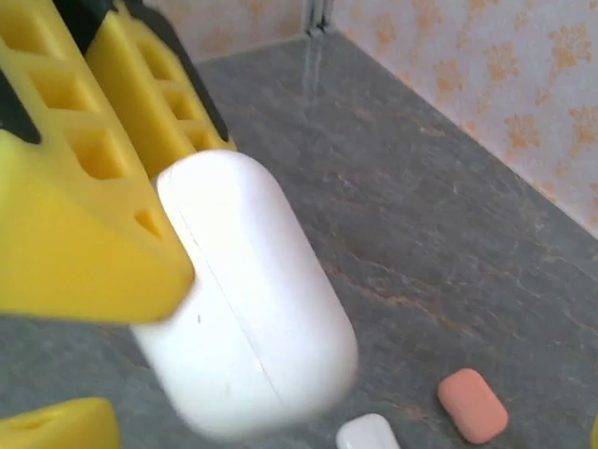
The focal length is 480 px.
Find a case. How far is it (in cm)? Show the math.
Pixel: (252, 301)
Edges: (162, 172), (291, 425)
Apparent span = sqrt((291 - 162)^2 + (425 - 172)^2) = 284 px
Actual span: about 5.8 cm
Distance from the camera = focal length * actual span / apparent span = 480 * 5.8 / 284 = 9.8 cm
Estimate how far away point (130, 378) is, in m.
0.383
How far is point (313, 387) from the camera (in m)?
0.098
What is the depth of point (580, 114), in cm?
56.9
